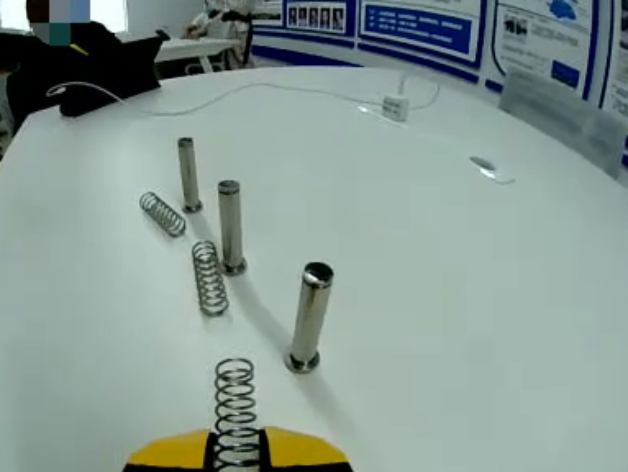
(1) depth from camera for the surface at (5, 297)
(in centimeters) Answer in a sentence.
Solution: Measured from the camera, the surface at (5, 297) is 15.8 centimetres away.
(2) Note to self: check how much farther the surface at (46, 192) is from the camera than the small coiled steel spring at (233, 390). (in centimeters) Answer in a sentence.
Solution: From the camera, the surface at (46, 192) is more distant than the small coiled steel spring at (233, 390) by 12.7 centimetres.
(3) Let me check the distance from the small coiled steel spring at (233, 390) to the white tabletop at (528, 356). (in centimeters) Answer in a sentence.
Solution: Between the small coiled steel spring at (233, 390) and the white tabletop at (528, 356), the distance is 17.7 centimetres.
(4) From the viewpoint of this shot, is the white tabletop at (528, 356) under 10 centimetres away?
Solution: Nope
